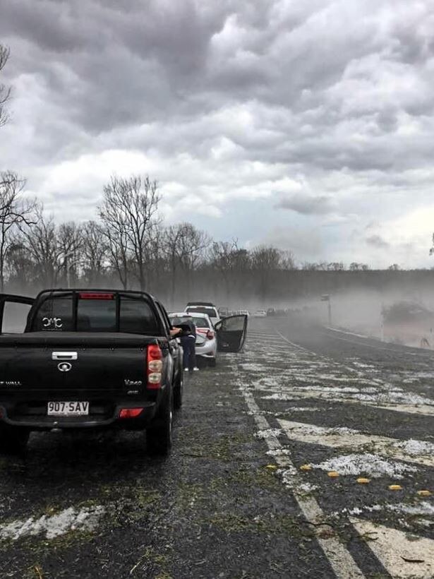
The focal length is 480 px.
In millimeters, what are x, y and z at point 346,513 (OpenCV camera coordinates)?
(1005, 1743, 3764)

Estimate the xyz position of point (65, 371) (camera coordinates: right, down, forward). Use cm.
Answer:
(-140, 76, 448)

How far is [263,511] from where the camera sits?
382 cm

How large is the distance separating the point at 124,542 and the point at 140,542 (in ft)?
0.36

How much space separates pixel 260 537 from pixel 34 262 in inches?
2517

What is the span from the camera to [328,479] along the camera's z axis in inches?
178

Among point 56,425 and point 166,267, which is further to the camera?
point 166,267

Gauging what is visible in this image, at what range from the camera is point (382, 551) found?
318 centimetres

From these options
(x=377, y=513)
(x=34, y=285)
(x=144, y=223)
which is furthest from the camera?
(x=34, y=285)

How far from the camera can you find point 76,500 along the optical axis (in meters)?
4.09

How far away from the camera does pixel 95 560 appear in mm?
3084

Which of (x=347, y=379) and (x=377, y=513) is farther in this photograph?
(x=347, y=379)

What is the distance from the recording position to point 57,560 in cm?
309

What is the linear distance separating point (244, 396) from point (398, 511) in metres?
5.41

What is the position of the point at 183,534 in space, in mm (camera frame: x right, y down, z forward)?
(-241, 1746, 3443)

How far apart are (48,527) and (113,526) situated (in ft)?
1.58

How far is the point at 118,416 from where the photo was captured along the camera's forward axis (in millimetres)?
4516

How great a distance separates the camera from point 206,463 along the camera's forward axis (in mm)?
5078

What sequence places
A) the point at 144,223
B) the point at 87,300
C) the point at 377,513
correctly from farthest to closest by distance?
the point at 144,223 → the point at 87,300 → the point at 377,513

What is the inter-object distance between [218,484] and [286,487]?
2.05 feet

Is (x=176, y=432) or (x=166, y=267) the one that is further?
(x=166, y=267)

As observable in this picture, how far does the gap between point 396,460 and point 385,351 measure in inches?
650

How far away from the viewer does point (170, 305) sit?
215ft
